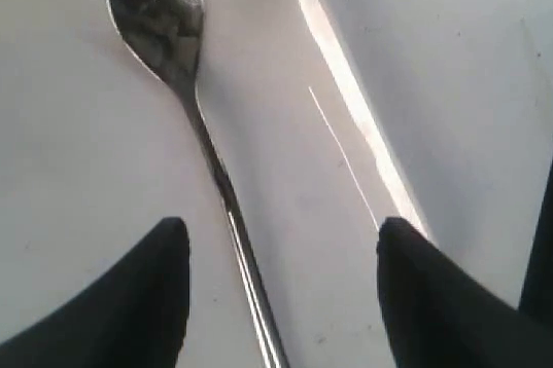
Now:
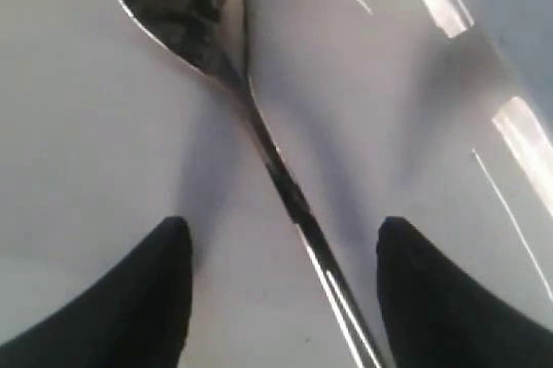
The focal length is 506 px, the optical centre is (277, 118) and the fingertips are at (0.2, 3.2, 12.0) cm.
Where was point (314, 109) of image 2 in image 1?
[240, 117]
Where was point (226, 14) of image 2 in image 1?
[190, 40]
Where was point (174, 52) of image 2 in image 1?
[144, 62]
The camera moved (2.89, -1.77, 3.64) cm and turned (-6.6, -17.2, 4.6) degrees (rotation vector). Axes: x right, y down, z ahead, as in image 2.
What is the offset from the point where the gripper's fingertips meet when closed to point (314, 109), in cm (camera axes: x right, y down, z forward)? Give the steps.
Match in image 1: (240, 117)
Lens distortion: small
Corrected for the turn = (240, 117) rotated by (6.6, 17.2, -4.6) degrees = (392, 54)
Shift in x = 392 - 314 = 78 px
Pixels from centre = 392 - 277 = 115 px
Depth = (focal length * move right - pixels from centre * move ahead) / shift = (506 * 2.89 - 115 * 3.64) / 78 = (1462.34 - 418.6) / 78 = 1043.74 / 78 = 13.4 cm
Right of the camera = (x - centre x) * depth / focal length = (314 - 277) * 13.4 / 506 = 1.0 cm
Down from the camera = (y - centre y) * depth / focal length = (109 - 118) * 13.4 / 506 = -0.2 cm
Offset = (right, down, depth) - fingertips = (1.0, -0.2, 13.4) - (0.2, 3.2, 12.0) = (0.8, -3.4, 1.4) cm
If I closed now, would that point be between the fingertips? no
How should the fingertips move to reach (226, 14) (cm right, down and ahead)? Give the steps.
Match in image 1: (190, 40)
Lens distortion: small
Corrected for the turn = (190, 40) rotated by (6.6, 17.2, -4.6) degrees = (334, -19)
Shift in x = 334 - 226 = 108 px
Pixels from centre = 334 - 277 = 57 px
Depth = (focal length * move right - pixels from centre * move ahead) / shift = (506 * 2.89 - 57 * 3.64) / 108 = (1462.34 - 207.48) / 108 = 1254.86 / 108 = 11.6 cm
Right of the camera = (x - centre x) * depth / focal length = (226 - 277) * 11.6 / 506 = -1.2 cm
Down from the camera = (y - centre y) * depth / focal length = (14 - 118) * 11.6 / 506 = -2.4 cm
Offset = (right, down, depth) - fingertips = (-1.2, -2.4, 11.6) - (0.2, 3.2, 12.0) = (-1.4, -5.6, -0.4) cm
If I closed now, would that point be between the fingertips? no
